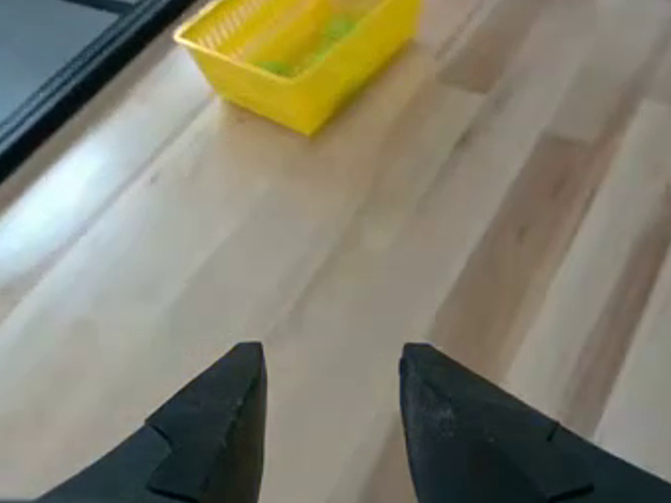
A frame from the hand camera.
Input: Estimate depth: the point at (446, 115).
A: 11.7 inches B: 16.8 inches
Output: B
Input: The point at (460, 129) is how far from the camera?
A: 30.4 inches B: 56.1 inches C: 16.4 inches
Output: C
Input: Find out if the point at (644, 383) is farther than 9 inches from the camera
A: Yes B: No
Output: A
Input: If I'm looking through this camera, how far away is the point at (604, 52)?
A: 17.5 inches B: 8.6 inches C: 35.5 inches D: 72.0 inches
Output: A
